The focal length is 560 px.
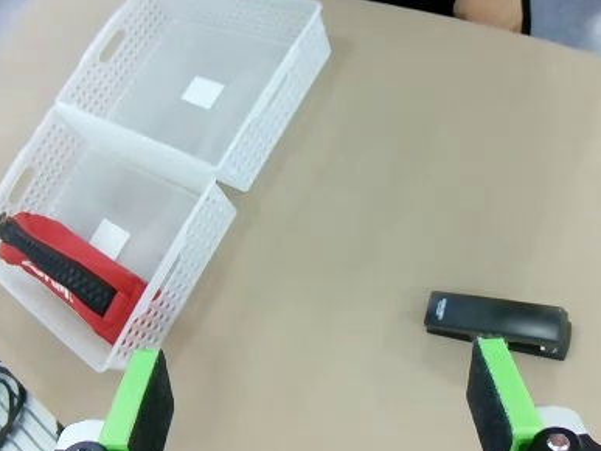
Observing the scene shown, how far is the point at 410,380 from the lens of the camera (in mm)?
460

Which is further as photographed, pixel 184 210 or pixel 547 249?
pixel 184 210

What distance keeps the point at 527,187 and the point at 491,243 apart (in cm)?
6.3

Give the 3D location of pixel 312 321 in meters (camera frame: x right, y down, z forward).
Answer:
(0.011, 0.087, 0.511)

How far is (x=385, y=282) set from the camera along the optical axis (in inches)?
19.69

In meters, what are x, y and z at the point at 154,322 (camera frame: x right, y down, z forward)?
(-0.140, 0.093, 0.524)

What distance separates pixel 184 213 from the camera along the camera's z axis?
0.605 m

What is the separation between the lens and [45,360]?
0.604m

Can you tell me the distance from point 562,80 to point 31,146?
0.611m

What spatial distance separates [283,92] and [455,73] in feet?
0.589

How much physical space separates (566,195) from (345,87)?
0.259 metres

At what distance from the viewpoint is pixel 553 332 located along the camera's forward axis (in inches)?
14.92

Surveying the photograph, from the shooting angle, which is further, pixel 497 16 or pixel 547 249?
pixel 497 16

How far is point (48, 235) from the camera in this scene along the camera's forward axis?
0.574m

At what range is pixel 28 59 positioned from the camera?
85.1 cm

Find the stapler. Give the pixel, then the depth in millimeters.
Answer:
(497,322), 403 millimeters

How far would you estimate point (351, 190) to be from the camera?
54.7 cm

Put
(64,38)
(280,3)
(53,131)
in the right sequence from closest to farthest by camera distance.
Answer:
1. (280,3)
2. (53,131)
3. (64,38)
